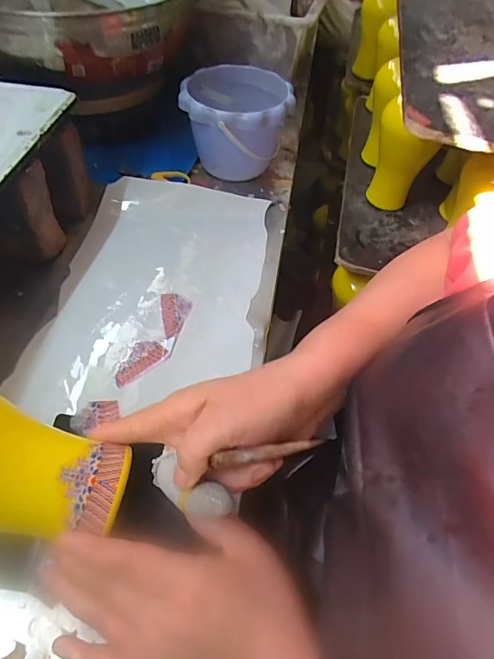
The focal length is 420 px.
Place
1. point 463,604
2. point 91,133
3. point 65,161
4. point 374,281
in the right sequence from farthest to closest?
point 91,133
point 65,161
point 374,281
point 463,604

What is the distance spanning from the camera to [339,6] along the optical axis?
1.719m

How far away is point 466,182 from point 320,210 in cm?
69.0

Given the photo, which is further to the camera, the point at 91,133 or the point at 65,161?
the point at 91,133

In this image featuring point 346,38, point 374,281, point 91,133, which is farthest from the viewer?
point 346,38

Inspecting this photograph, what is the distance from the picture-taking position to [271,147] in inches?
23.50

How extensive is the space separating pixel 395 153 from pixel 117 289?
50.9cm

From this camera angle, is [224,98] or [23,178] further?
[224,98]

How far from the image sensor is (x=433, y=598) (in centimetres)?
18.6

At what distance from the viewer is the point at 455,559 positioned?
0.185 meters

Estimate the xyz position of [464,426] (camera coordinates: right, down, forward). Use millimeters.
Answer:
(98, 44, 194)

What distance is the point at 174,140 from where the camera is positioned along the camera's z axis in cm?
74.5

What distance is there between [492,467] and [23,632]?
0.329 m

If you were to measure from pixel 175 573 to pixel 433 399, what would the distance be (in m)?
0.171

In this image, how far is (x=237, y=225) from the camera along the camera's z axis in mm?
577

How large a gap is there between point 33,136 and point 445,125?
44.8 centimetres

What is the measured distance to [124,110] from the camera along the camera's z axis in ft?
2.076

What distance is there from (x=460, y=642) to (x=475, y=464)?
7.0cm

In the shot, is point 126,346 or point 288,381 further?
point 126,346

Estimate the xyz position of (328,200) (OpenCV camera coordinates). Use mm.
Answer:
(242, -384, 1269)

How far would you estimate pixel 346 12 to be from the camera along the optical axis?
1.786m

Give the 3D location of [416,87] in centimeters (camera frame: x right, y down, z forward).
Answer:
(20.8, -29.8, 52.8)

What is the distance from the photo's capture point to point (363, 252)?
0.687m
